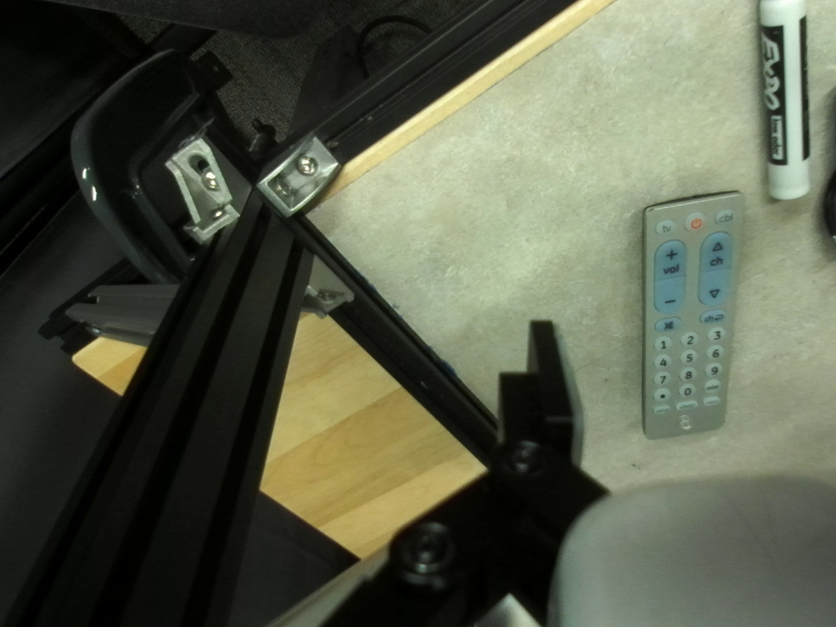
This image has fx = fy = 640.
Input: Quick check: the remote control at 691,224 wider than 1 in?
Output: Yes.
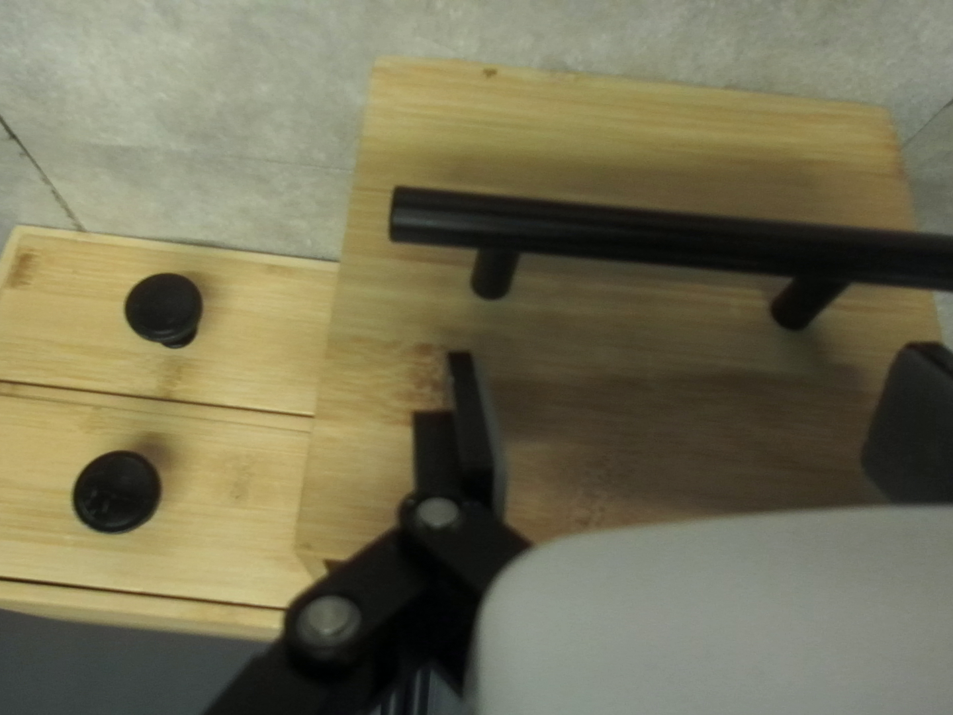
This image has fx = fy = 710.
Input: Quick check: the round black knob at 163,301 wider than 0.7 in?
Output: Yes.
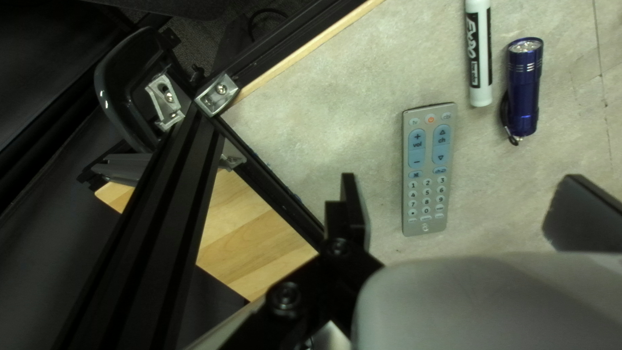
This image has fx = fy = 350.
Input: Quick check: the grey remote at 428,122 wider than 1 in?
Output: Yes.
